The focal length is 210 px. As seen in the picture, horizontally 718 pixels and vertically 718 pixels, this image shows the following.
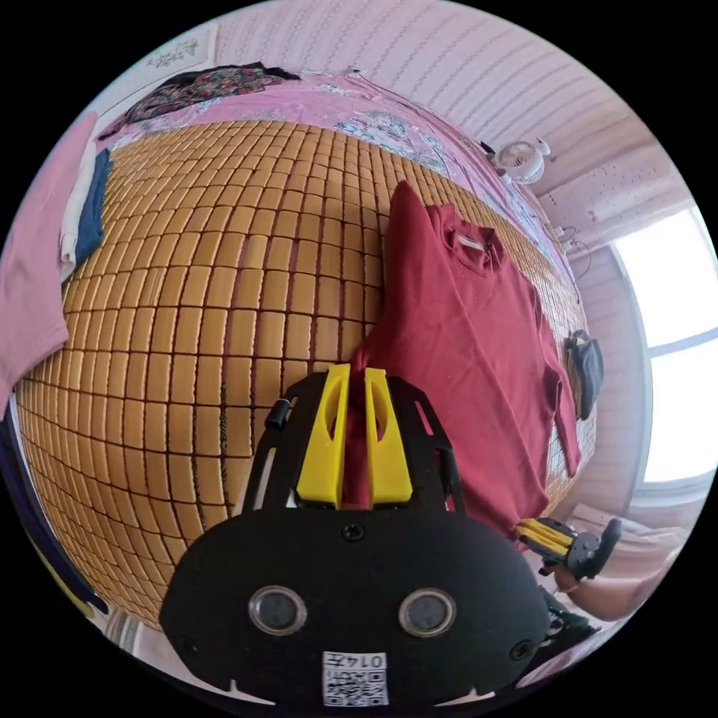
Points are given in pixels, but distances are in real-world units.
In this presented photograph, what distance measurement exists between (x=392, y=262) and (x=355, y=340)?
0.114m

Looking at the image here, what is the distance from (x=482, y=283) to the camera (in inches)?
14.22

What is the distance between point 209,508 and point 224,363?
0.501 feet

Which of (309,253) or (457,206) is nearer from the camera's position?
(309,253)

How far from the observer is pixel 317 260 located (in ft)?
0.790

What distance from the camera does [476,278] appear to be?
356mm

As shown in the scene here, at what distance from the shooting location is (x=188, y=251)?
0.589ft

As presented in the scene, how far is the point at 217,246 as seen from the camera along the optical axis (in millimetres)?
193

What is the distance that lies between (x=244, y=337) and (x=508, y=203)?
1167 millimetres

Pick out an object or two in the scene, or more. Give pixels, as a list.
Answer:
- shirt (464, 314)
- pink cloth (31, 283)
- patterned garment (202, 87)
- small fan (520, 161)

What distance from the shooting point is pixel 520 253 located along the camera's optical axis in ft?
1.739

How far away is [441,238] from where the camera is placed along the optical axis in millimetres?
328

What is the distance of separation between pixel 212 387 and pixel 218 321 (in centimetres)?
6.8

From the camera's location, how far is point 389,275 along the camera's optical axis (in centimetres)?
25.4

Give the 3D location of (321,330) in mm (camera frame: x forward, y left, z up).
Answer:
(230, 44, 39)

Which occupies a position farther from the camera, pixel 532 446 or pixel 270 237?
pixel 532 446

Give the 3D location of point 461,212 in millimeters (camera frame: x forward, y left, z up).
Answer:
(411, -254, 388)

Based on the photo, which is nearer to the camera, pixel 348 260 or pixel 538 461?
pixel 348 260
